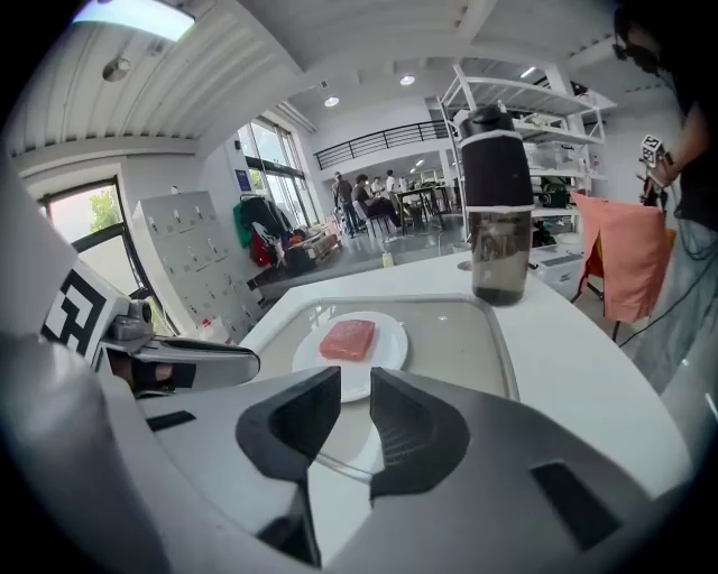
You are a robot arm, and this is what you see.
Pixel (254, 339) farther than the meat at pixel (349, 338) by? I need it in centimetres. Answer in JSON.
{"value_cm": 10.1}

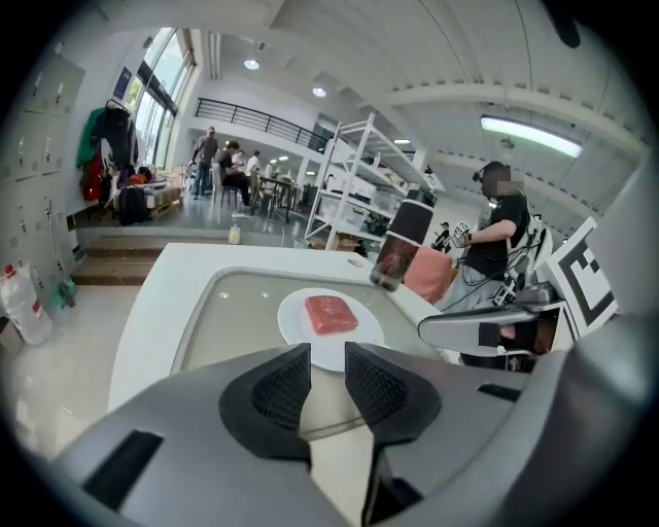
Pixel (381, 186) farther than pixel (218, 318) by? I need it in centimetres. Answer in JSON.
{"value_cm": 204.8}

